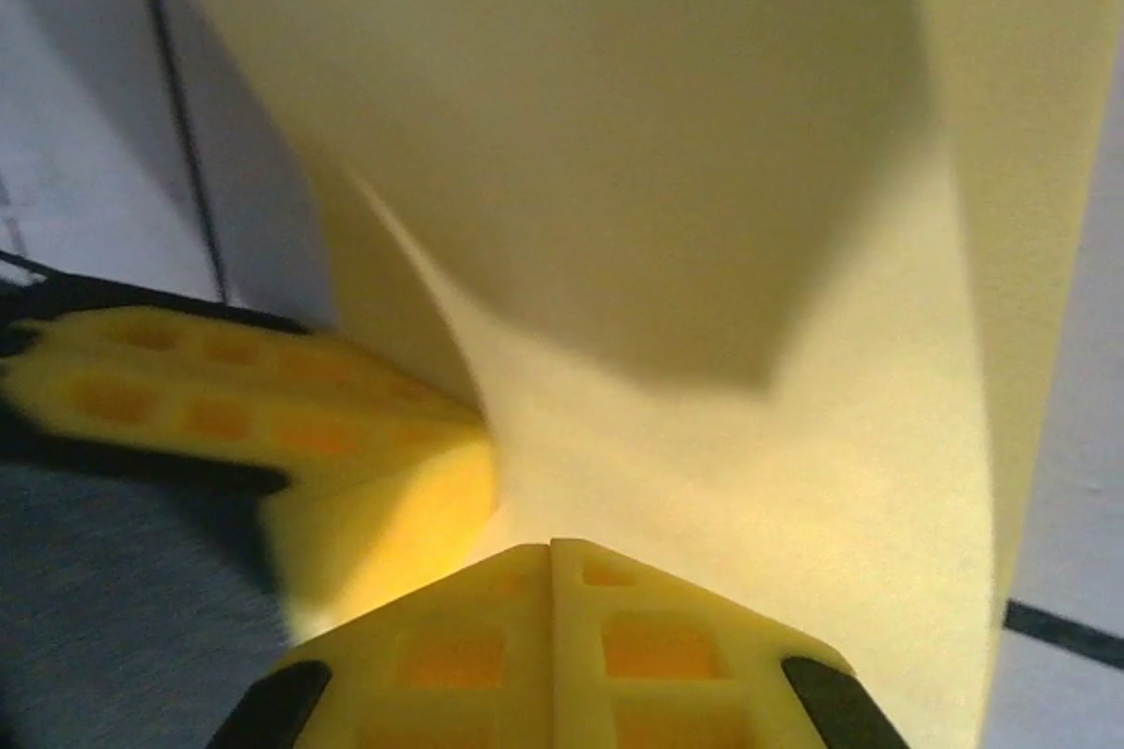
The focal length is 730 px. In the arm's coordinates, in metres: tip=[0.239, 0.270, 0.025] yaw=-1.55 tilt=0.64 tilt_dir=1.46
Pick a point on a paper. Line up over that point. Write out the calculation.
Paper: at (681, 141)
Spot straight below the gripper: (609, 523)
Offset right in the image ≈ 0.009 m
Offset up in the image ≈ 0.055 m
Image right, in the arm's axes = (cos(yaw), sin(yaw)) = (cos(-1.55), sin(-1.55)) = (0.021, -1.000)
Image up, in the arm's axes = (-sin(yaw), cos(yaw)) = (1.000, 0.021)
Move = offset right × image right + offset up × image up = 0.009 × (0.021, -1.000) + 0.055 × (1.000, 0.021) = (0.055, -0.008) m
New position = tip + move = (0.239, 0.270) + (0.055, -0.008) = (0.294, 0.262) m
Length of the move = √(0.055² + (-0.008)²) = 0.056 m
Lined up to begin with (within 0.02 m)? 0.056 ≥ 0.02, so no
